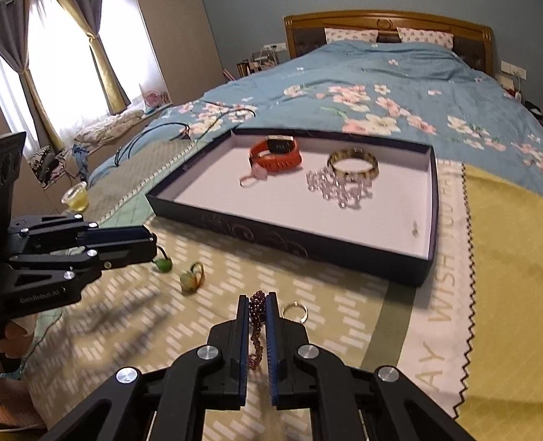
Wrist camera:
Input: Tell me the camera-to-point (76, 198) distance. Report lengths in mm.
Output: 350 mm
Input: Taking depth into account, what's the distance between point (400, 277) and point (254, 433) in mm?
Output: 143 mm
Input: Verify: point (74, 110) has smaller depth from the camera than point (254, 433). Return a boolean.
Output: false
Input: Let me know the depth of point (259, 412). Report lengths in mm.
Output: 123 mm
